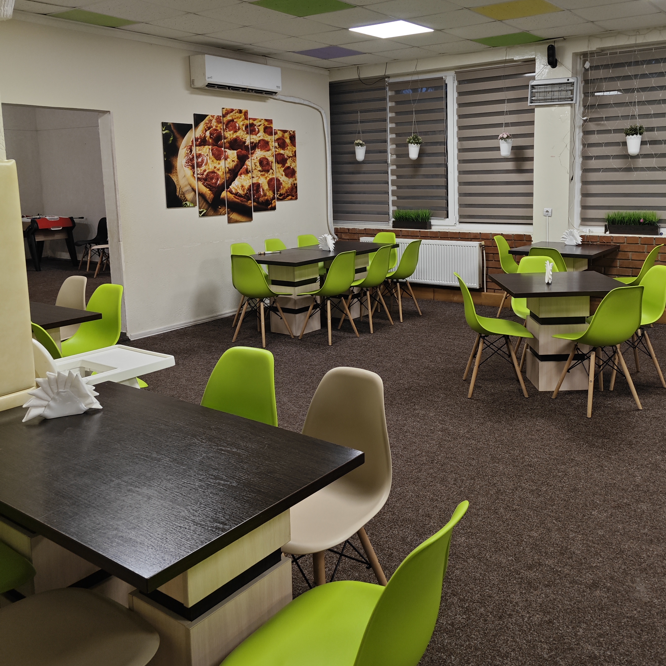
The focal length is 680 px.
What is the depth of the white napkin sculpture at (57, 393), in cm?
220.5
